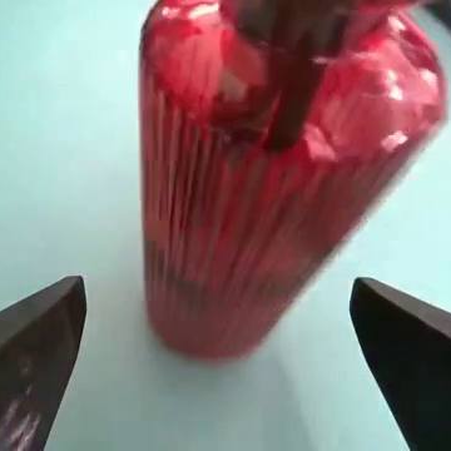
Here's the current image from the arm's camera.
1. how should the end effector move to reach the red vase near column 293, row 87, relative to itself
right 7 mm, up 54 mm, back 27 mm
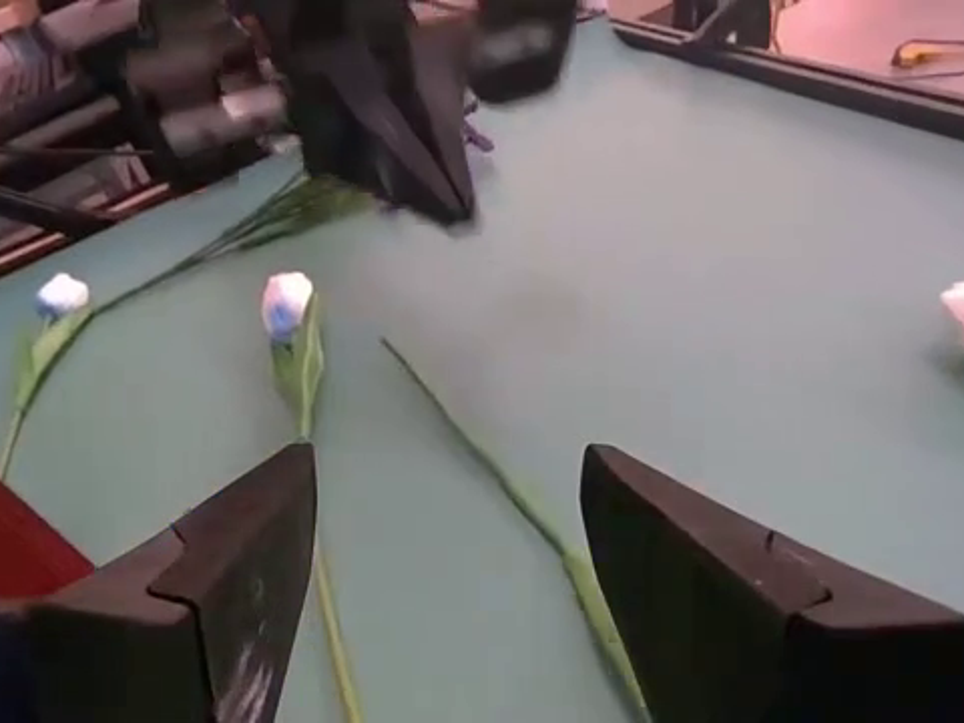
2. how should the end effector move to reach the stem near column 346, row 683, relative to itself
left 27 mm, down 139 mm, forward 86 mm
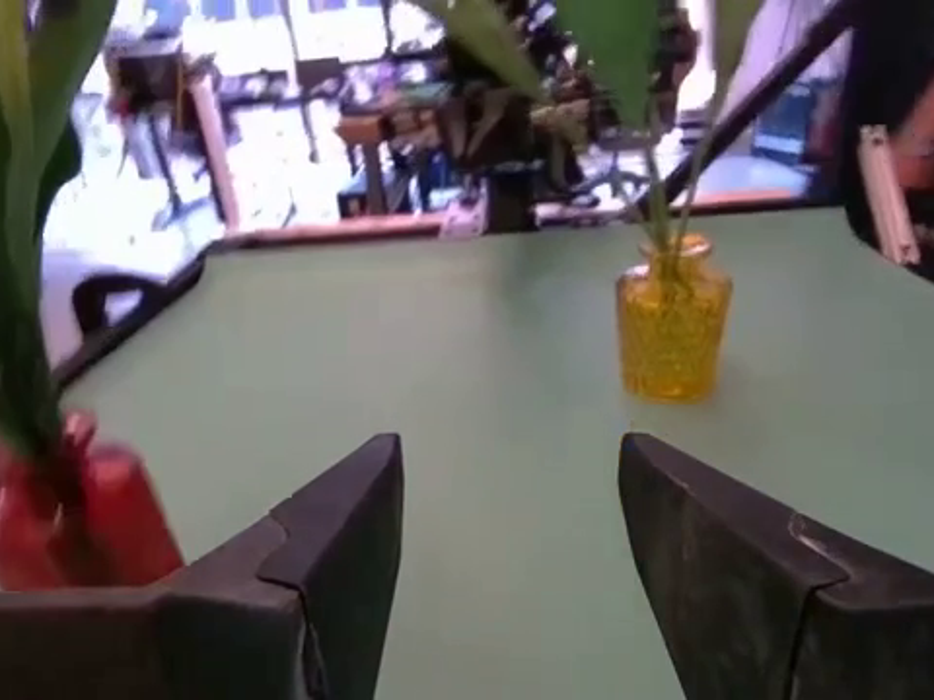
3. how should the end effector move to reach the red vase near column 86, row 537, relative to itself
left 127 mm, down 66 mm, forward 70 mm
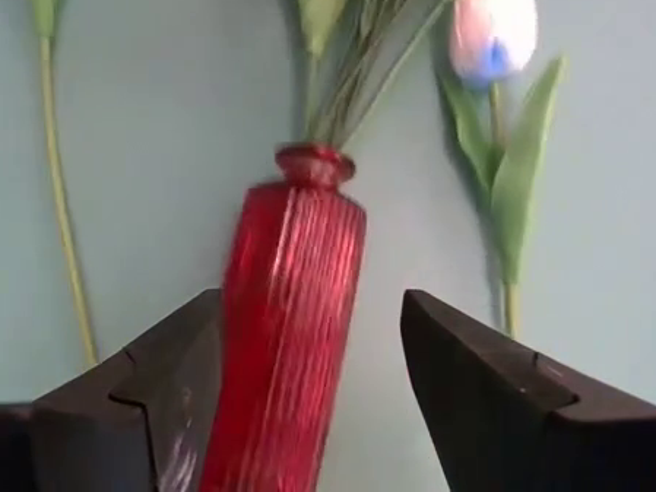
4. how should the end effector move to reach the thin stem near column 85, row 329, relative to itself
left 97 mm, down 64 mm, forward 92 mm
